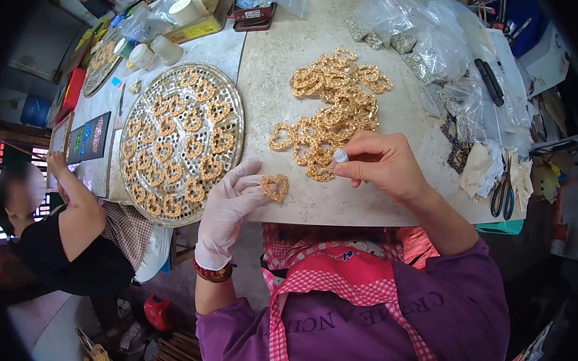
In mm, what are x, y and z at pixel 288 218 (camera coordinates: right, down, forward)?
(0, 64, 335)

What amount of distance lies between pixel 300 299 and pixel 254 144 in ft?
0.872

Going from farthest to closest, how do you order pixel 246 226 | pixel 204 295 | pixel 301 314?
pixel 246 226, pixel 204 295, pixel 301 314

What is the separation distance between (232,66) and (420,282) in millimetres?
511

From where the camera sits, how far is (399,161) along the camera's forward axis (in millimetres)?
200

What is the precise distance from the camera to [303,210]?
0.334m

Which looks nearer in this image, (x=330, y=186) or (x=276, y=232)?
(x=330, y=186)

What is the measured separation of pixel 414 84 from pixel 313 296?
1.393 ft

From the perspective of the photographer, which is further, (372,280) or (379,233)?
(379,233)

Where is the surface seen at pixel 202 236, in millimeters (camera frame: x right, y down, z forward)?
(-127, 80, 268)

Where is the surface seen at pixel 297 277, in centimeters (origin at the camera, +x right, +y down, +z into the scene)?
(1.1, 13.0, 25.0)

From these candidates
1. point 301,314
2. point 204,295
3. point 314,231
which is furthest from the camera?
point 314,231

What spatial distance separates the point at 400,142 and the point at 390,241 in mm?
346

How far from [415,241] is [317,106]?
561 mm

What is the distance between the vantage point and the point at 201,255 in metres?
0.270

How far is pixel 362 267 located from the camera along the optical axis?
0.275 meters

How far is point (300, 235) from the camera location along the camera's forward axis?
45.1 cm

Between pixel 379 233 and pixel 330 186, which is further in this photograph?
pixel 379 233

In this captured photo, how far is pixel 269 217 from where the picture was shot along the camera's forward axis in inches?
13.34

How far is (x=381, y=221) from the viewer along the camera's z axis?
0.319 meters

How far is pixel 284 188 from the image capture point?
33.2cm

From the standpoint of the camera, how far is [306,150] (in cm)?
33.5

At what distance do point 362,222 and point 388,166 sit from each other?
148 millimetres
